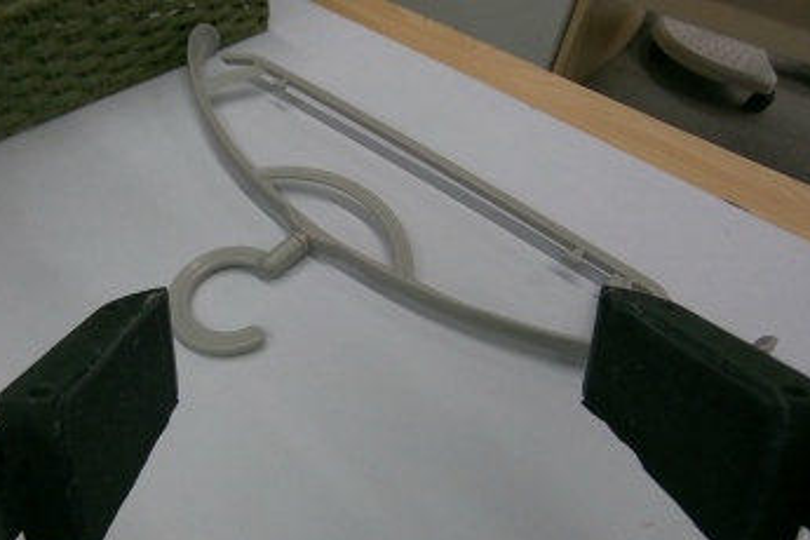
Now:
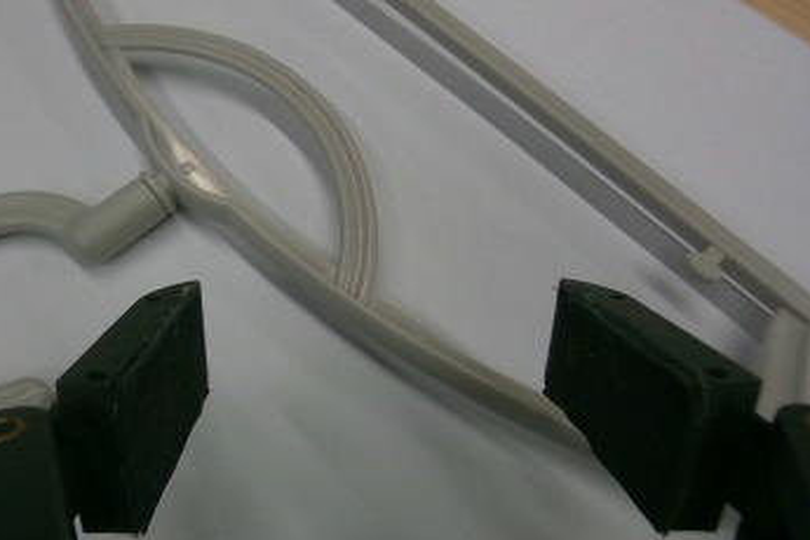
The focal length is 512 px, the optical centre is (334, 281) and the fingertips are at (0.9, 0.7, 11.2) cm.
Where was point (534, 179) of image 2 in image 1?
[487, 228]
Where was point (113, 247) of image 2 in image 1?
[282, 269]
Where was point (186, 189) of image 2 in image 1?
[316, 239]
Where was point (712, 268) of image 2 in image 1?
[579, 258]
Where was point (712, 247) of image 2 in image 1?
[577, 248]
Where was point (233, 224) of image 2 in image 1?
[340, 255]
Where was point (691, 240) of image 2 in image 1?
[567, 246]
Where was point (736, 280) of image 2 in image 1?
[591, 262]
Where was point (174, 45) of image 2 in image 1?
[295, 175]
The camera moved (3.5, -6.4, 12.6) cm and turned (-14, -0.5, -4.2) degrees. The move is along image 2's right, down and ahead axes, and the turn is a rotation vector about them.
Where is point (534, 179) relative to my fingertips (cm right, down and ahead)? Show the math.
Match in image 1: (487, 228)
Lens distortion: small
Without the rotation = (487, 228) rotated by (14, 0.5, 4.2) degrees = (509, 108)
Parallax in y = 108 - 179 = -71 px
Pixels from centre = 108 - 281 = -173 px
Depth = (focal length · move down - pixels from centre · move ahead) / parallax = (512 · (-6.4) - (-173) · 12.6) / (-71) = (-3276.8 - (-2179.8)) / (-71) = -1097 / (-71) = 15.5 cm
Right of the camera = (x - centre x) · depth / focal length = (534 - 334) · 15.5 / 512 = 6.1 cm
Down from the camera = (y - centre y) · depth / focal length = (179 - 281) · 15.5 / 512 = -3.1 cm
From the fingertips = (right, down, depth) - fingertips = (6.1, -3.1, 15.5) - (0.9, 0.7, 11.2) = (5.2, -3.8, 4.3) cm
Would the fingertips close on that exact spot? no
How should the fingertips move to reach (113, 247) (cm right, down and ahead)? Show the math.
Match in image 1: (282, 269)
Lens distortion: small
Without the rotation = (282, 269) rotated by (14, 0.5, 4.2) degrees = (290, 137)
Parallax in x = 290 - 113 = 177 px
Pixels from centre = 290 - 334 = -44 px
Depth = (focal length · move right - pixels from centre · move ahead) / parallax = (512 · 3.5 - (-44) · 12.6) / 177 = (1792 - (-554.4)) / 177 = 2346.4 / 177 = 13.3 cm
Right of the camera = (x - centre x) · depth / focal length = (113 - 334) · 13.3 / 512 = -5.7 cm
Down from the camera = (y - centre y) · depth / focal length = (247 - 281) · 13.3 / 512 = -0.9 cm
From the fingertips = (right, down, depth) - fingertips = (-5.7, -0.9, 13.3) - (0.9, 0.7, 11.2) = (-6.6, -1.6, 2.1) cm
Would the fingertips close on that exact spot? no
